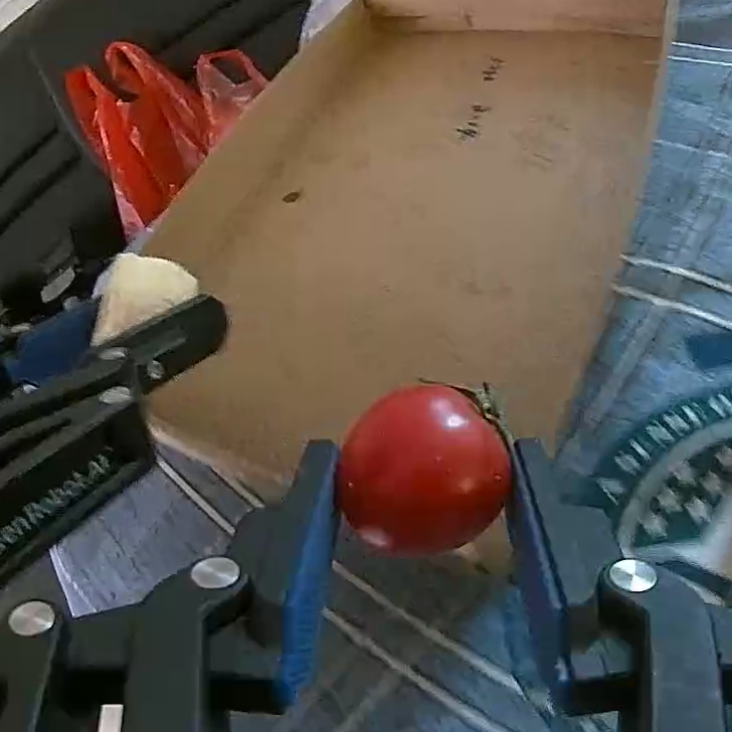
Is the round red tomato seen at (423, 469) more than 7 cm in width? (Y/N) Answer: N
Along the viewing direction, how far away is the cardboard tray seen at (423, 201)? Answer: 28.1 cm
